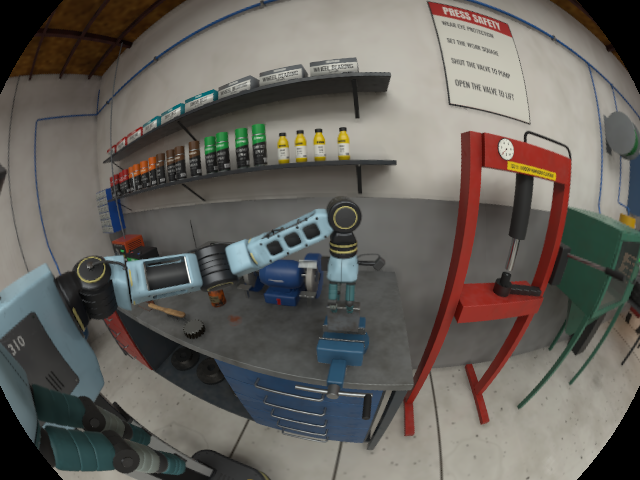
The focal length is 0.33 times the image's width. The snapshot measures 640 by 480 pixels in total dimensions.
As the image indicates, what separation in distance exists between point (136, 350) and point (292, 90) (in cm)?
198.6

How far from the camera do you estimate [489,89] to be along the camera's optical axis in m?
0.646

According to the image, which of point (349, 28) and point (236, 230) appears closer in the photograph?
point (349, 28)

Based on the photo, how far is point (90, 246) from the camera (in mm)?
1425

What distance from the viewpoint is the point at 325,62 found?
2.198 feet

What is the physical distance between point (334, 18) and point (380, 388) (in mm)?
1632

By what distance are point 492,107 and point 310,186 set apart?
109.4cm

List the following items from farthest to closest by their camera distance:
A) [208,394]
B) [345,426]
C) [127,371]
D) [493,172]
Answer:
1. [127,371]
2. [208,394]
3. [493,172]
4. [345,426]

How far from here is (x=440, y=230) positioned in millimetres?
977

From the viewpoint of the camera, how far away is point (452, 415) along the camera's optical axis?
87.7cm

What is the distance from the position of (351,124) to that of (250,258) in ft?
2.697

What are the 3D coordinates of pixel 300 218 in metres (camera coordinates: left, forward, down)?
(0.041, 0.447, -0.046)

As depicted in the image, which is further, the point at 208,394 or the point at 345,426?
the point at 208,394

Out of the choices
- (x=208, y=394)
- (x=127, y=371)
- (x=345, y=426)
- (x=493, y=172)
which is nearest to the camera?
(x=345, y=426)

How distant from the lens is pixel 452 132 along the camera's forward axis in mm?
804

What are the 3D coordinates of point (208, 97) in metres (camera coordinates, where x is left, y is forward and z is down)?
(0.574, 0.812, -0.734)

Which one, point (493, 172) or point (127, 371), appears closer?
point (493, 172)

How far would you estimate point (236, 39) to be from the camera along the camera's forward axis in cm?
80.6

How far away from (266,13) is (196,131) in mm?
887

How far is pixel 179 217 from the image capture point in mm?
1304

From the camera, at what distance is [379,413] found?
1.039 m

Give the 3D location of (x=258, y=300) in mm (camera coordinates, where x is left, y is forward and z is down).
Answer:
(282, 916, 277)

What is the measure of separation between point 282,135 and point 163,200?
3.806ft
